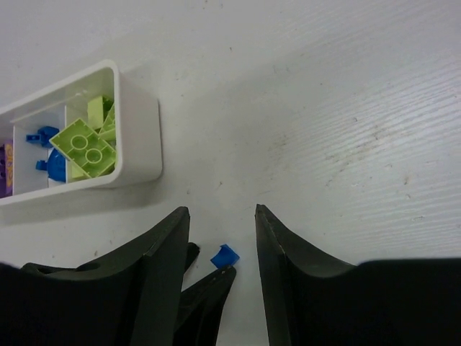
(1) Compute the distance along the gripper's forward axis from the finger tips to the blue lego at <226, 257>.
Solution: 1.3 cm.
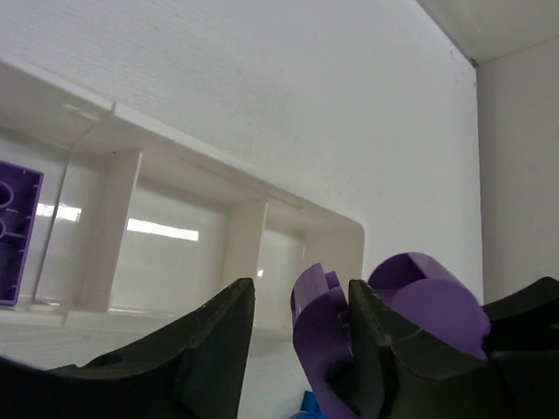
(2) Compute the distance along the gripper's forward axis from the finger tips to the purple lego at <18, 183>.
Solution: 5.2 cm.
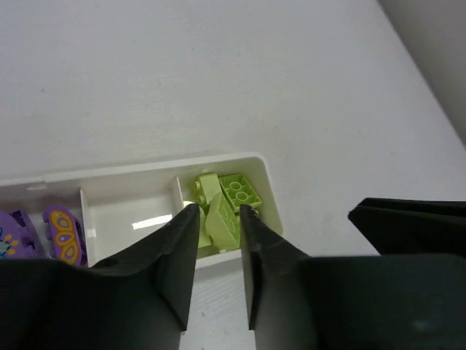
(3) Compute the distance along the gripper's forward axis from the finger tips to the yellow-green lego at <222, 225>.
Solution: 4.7 cm.
